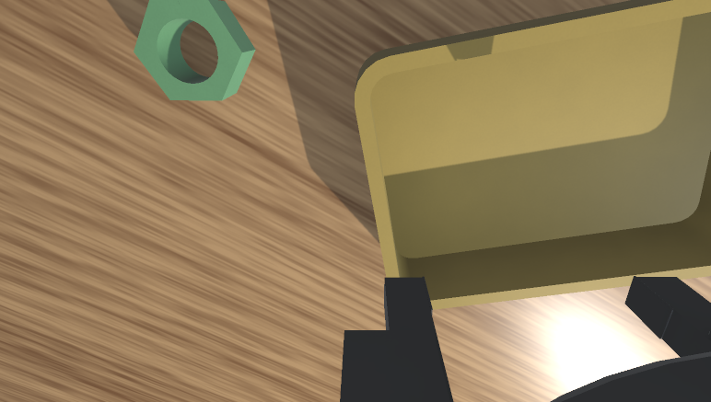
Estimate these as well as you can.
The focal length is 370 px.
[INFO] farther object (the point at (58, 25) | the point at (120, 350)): the point at (120, 350)
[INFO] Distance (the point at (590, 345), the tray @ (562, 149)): 13.9 centimetres
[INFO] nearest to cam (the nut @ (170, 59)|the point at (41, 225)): the nut @ (170, 59)
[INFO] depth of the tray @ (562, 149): 18.0 centimetres
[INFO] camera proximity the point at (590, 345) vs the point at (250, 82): the point at (250, 82)
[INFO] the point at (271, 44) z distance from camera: 16.5 centimetres
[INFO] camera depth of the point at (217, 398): 27.0 centimetres
